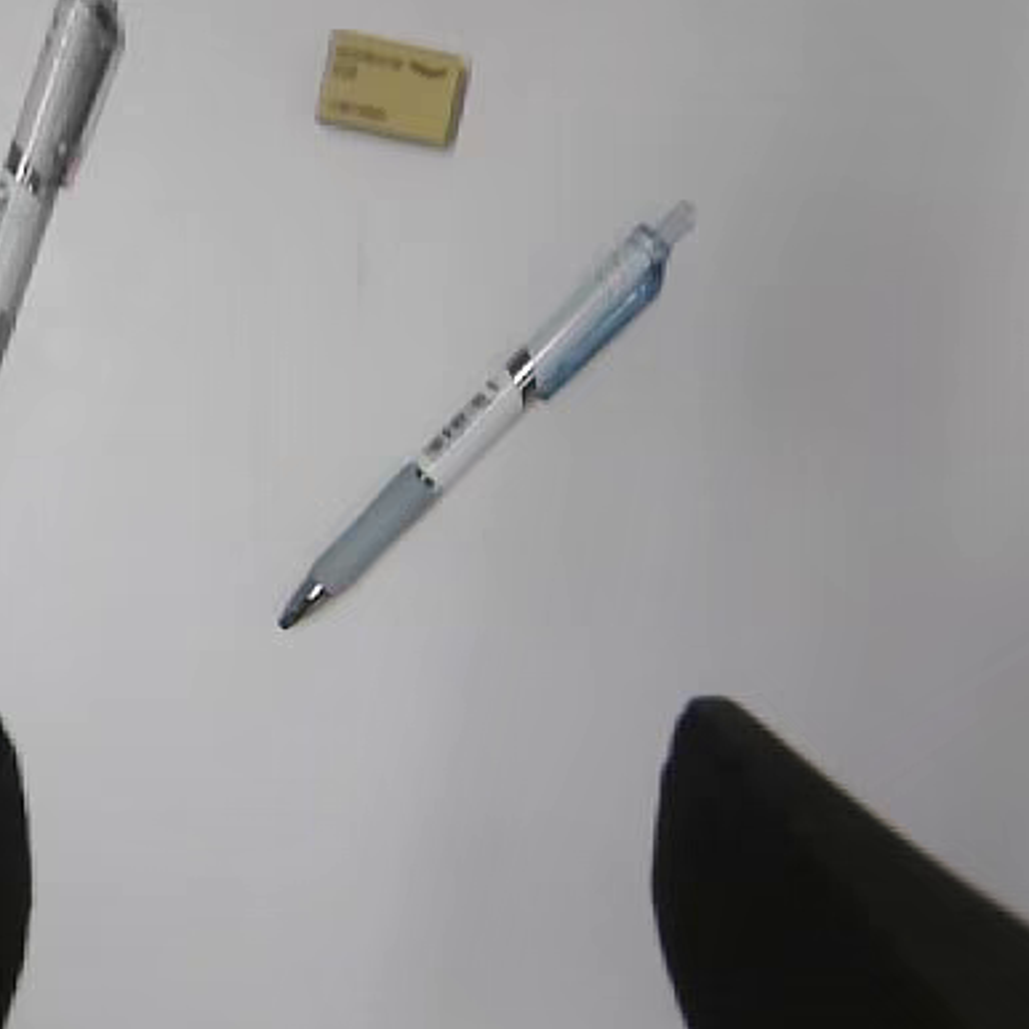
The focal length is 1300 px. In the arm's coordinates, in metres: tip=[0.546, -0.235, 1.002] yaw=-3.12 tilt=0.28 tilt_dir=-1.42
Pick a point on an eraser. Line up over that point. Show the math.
Eraser: at (385, 89)
Where the gripper would land: (364, 513)
Gap right in the image ≈ 0.005 m
Gap up in the image ≈ 0.102 m
Image right, in the arm's axes = (cos(yaw), sin(yaw)) = (cos(-3.12), sin(-3.12)) = (-1.000, -0.022)
Image up, in the arm's axes = (-sin(yaw), cos(yaw)) = (0.022, -1.000)
Move = gap right · image right + gap up · image up = 0.005 · (-1.000, -0.022) + 0.102 · (0.022, -1.000) = (-0.003, -0.102) m
New position = tip + move = (0.546, -0.235) + (-0.003, -0.102) = (0.543, -0.337) m
Distance to move = √((-0.003)² + (-0.102)²) = 0.102 m
Lined up before moving (within 0.02 m)? 0.102 ≥ 0.02, so no
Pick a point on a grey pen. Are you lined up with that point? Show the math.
Grey pen: at (627, 278)
Where the gripper would land: (364, 513)
Gap right in the image ≈ 0.064 m
Gap up in the image ≈ 0.059 m
Image right, in the arm's axes = (cos(yaw), sin(yaw)) = (cos(-3.12), sin(-3.12)) = (-1.000, -0.022)
Image up, in the arm's axes = (-sin(yaw), cos(yaw)) = (0.022, -1.000)
Move = gap right · image right + gap up · image up = 0.064 · (-1.000, -0.022) + 0.059 · (0.022, -1.000) = (-0.063, -0.060) m
New position = tip + move = (0.546, -0.235) + (-0.063, -0.060) = (0.483, -0.295) m
Distance to move = √((-0.063)² + (-0.060)²) = 0.087 m
Lined up (within 0.02 m)? 0.087 ≥ 0.02, so no
